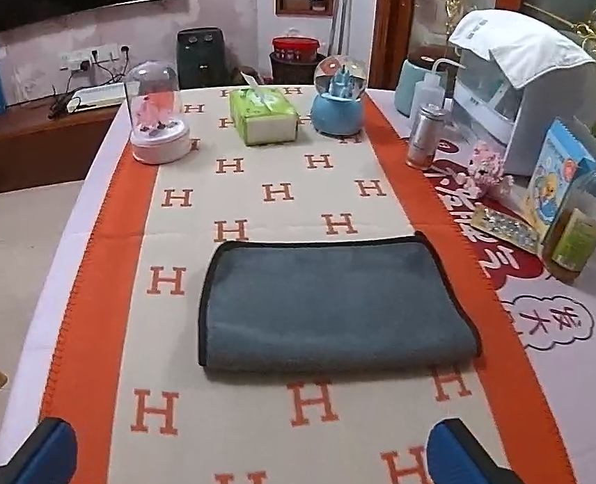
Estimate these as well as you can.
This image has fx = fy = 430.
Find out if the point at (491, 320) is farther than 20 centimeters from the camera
yes
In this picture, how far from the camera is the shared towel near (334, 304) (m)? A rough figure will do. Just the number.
0.47
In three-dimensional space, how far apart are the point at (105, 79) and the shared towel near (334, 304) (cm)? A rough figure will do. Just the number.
213
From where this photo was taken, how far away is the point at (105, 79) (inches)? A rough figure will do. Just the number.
80
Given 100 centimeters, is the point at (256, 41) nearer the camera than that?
no
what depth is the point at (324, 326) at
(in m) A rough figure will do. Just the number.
0.44
